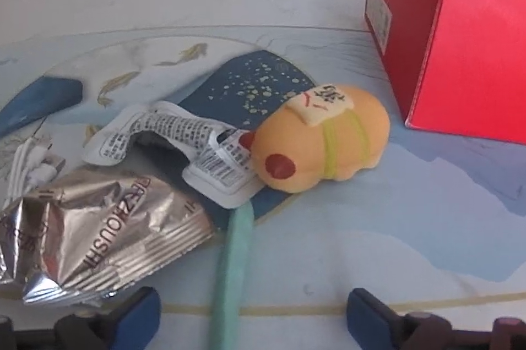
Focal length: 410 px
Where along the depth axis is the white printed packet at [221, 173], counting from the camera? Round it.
20 centimeters.
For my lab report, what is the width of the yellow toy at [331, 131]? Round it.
5 centimeters.
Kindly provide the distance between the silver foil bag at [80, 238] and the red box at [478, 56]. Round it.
23 centimeters.
